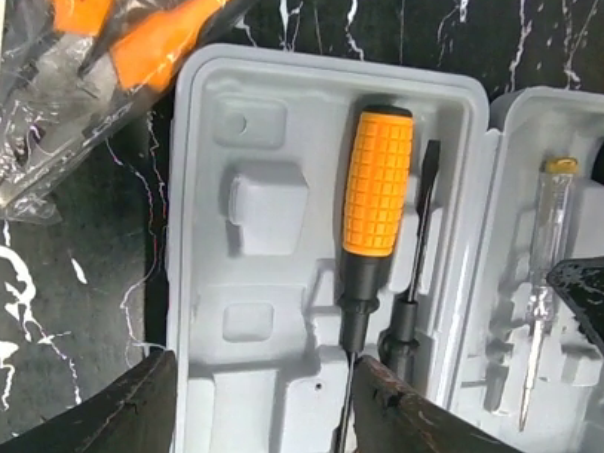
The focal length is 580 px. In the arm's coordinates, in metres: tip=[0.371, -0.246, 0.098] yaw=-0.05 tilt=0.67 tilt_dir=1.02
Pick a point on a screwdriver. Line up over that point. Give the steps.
Screwdriver: at (377, 178)
Spot straight below the gripper: (191, 286)
Error right in the image ≈ 0.066 m
Error up in the image ≈ 0.040 m
Image right, in the arm's axes = (cos(yaw), sin(yaw)) = (cos(-0.05), sin(-0.05)) = (0.999, -0.050)
Image up, in the arm's axes = (-sin(yaw), cos(yaw)) = (0.050, 0.999)
Move = error right * image right + error up * image up = 0.066 * (0.999, -0.050) + 0.040 * (0.050, 0.999) = (0.068, 0.037) m
Goal = tip + move = (0.371, -0.246) + (0.068, 0.037) = (0.439, -0.209) m
Length of the move = sqrt(0.068^2 + 0.037^2) = 0.077 m
Lined up before moving (within 0.02 m)? 0.077 >= 0.02, so no
